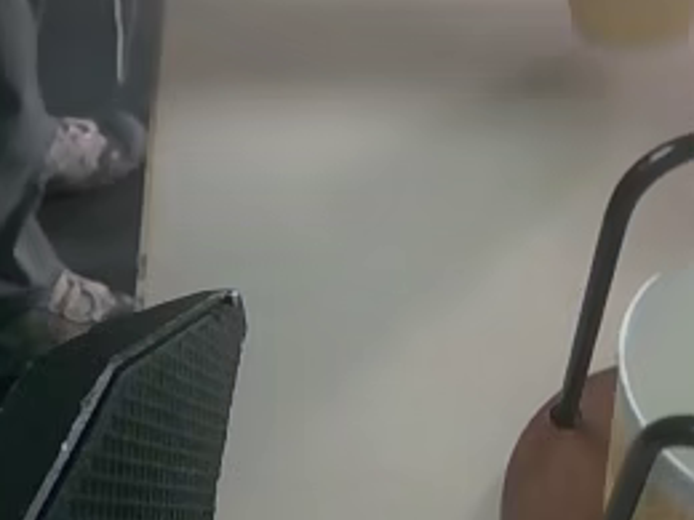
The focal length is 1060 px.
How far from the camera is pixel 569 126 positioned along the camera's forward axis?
16.03 inches

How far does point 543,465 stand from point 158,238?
0.524 ft

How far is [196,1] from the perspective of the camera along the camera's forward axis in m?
0.46

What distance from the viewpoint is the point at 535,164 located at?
1.301 feet

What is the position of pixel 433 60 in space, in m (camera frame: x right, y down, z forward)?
(0.036, -0.083, 0.435)

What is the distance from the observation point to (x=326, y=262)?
1.230ft

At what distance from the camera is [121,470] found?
77 millimetres

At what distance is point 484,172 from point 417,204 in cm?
3.0

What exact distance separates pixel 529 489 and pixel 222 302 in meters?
0.23

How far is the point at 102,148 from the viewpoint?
1.42 meters

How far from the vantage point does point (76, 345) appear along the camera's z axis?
0.09 m

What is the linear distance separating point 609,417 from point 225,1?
254 millimetres

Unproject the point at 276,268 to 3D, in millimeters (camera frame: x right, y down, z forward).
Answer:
(-23, 3, 374)

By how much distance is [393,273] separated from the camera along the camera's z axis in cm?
37.1

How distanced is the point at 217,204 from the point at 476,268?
9.8 centimetres

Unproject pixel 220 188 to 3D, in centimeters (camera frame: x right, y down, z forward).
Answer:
(-4.5, -2.7, 39.9)

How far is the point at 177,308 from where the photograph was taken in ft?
0.31
